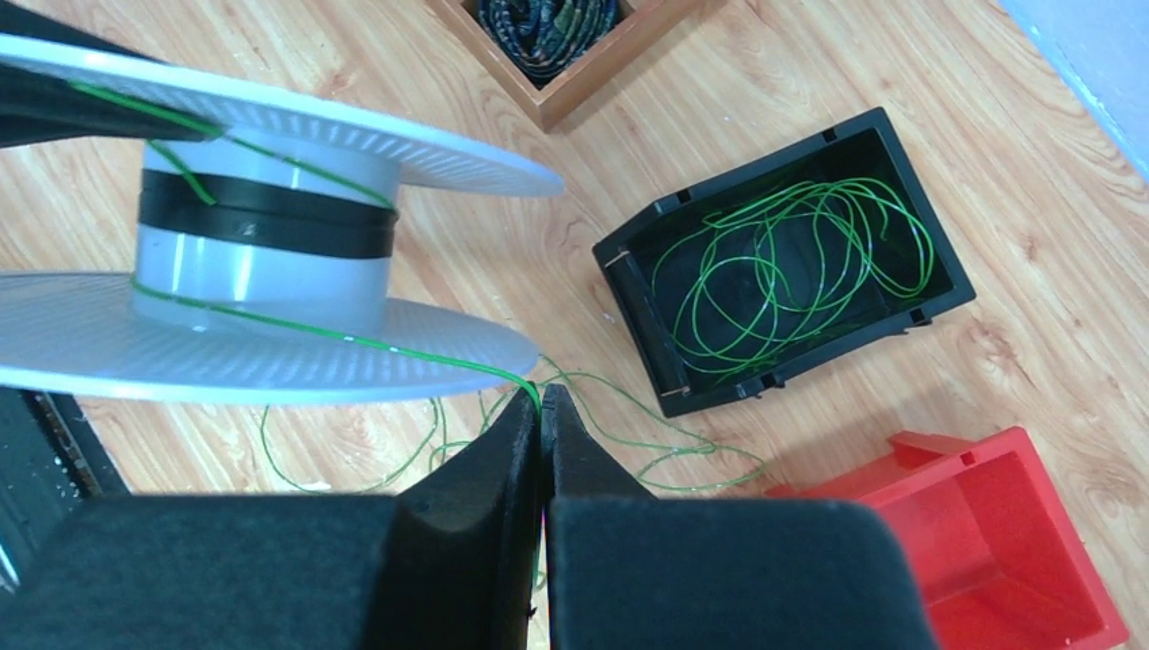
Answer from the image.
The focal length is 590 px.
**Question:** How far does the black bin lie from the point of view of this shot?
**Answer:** About 36.2 centimeters

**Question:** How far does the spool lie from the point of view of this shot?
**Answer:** About 17.1 centimeters

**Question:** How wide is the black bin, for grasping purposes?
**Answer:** About 11.8 centimeters

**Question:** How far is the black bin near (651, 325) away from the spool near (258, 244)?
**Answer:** About 24.0 centimeters

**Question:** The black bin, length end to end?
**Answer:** About 18.2 centimeters

